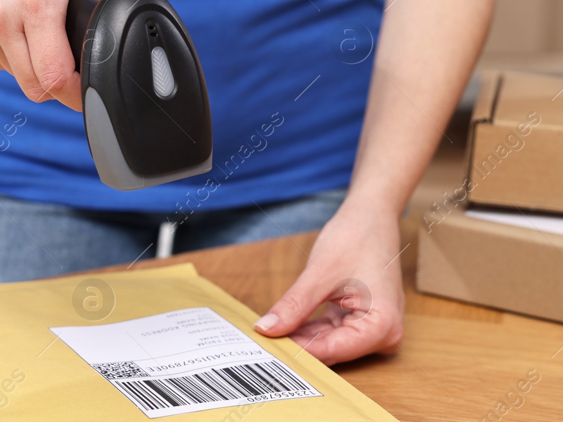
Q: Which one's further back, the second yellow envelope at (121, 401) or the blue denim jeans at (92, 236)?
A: The blue denim jeans.
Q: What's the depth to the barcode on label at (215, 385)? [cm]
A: Approx. 68.3 centimeters.
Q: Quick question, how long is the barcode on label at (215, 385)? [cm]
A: Approx. 10.2 centimeters.
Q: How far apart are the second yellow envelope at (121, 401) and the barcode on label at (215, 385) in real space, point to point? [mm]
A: Approx. 53 millimeters.
